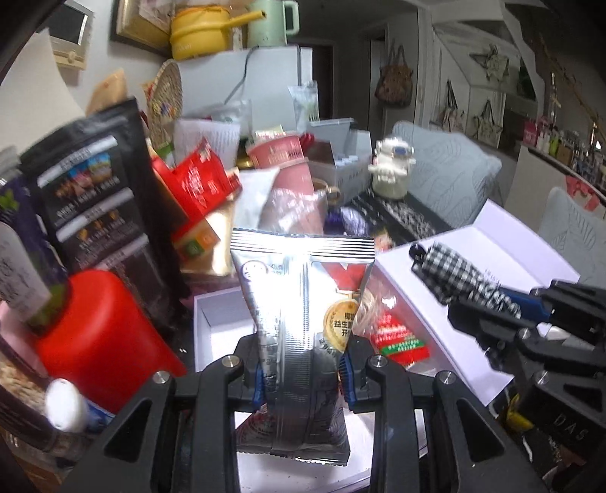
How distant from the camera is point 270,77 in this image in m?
0.65

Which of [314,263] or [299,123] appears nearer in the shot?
[314,263]

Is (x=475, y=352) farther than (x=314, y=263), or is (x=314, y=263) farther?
(x=475, y=352)

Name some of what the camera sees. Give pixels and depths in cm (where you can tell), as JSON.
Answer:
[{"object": "silver snack pouch", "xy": [303, 303], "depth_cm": 8.5}, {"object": "black pouch", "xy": [94, 204]}, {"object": "red packet", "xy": [401, 338], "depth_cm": 21.0}, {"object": "red canister", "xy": [102, 334]}, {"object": "open white box", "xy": [211, 322], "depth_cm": 26.0}]

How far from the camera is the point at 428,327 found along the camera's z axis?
0.654 ft

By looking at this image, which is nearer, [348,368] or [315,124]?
[348,368]

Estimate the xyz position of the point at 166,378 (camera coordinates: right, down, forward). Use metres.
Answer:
(-0.048, 0.043, 0.064)

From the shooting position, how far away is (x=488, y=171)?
35.8 centimetres

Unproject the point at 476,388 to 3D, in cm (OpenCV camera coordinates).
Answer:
(15.6, 11.7, 13.8)

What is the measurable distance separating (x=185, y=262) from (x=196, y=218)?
0.181ft

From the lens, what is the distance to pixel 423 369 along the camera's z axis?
0.595 feet

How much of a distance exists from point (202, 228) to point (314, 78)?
3.75 meters

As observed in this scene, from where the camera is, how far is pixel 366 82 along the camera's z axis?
229.7cm

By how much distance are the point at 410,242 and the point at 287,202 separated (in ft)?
0.90

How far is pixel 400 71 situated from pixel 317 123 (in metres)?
1.91

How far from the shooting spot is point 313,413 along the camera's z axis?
7.3 centimetres

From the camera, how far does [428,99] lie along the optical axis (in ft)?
4.33

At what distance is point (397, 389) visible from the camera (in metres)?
0.06
